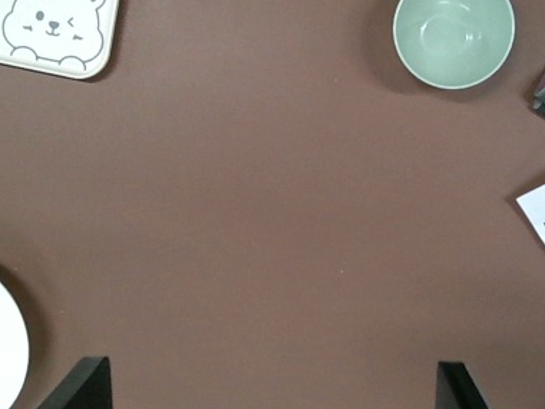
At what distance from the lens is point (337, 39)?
59.2cm

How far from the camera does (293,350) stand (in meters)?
0.650

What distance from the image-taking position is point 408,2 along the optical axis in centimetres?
54.9

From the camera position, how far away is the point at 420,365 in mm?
635

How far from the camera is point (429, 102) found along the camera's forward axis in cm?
59.0

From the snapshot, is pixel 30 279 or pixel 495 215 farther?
pixel 30 279

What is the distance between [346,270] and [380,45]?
0.253 meters

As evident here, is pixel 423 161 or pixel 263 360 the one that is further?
pixel 263 360

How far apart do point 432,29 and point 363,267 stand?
27.1 centimetres

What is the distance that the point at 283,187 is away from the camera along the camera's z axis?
623mm

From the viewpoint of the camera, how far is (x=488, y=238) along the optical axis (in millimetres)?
604

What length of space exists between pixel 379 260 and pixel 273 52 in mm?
259

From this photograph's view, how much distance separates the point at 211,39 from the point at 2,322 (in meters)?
0.406

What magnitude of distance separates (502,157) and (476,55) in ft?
0.379

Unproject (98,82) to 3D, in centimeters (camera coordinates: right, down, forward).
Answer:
(-19.4, -13.7, 62.9)

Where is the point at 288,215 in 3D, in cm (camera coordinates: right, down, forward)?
(2.0, 1.2, 62.7)

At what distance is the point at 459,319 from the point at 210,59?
403 millimetres

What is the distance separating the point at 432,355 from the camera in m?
0.631

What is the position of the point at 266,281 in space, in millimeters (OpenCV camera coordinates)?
(-6, 87, 641)

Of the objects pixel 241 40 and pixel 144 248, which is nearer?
pixel 241 40

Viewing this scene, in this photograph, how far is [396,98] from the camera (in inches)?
23.37
